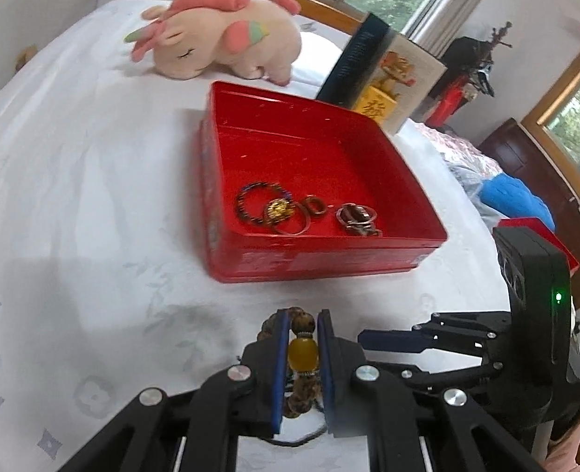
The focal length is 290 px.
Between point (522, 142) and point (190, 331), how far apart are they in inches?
118.77

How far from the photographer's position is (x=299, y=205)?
31.3 cm

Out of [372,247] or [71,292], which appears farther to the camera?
[372,247]

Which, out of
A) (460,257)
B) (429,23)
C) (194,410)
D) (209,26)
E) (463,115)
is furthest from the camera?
(463,115)

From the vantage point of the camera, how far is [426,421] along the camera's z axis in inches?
2.36

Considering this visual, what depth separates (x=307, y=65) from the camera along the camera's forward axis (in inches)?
26.21

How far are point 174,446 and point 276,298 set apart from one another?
0.598 feet

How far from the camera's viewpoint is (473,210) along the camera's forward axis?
0.54 meters

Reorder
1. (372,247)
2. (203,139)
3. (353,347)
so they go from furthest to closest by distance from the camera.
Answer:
(203,139), (372,247), (353,347)

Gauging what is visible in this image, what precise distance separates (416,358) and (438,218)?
0.16 metres

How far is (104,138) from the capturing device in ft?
0.88

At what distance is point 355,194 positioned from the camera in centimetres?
37.9

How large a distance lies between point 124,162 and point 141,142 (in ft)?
0.13

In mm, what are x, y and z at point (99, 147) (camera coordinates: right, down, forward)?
(-214, -102, 260)

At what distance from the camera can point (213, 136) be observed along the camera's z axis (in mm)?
234

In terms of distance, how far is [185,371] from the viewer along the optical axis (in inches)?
6.96

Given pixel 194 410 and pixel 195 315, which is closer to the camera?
pixel 194 410

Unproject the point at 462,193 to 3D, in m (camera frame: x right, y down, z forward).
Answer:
(0.399, -0.104, 0.573)

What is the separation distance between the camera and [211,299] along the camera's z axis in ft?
0.71

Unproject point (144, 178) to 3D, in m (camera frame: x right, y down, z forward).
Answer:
(-0.148, -0.059, 0.260)

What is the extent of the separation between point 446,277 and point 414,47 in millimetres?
442

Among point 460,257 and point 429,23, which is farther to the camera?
point 429,23

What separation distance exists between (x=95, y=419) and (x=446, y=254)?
1.511 ft
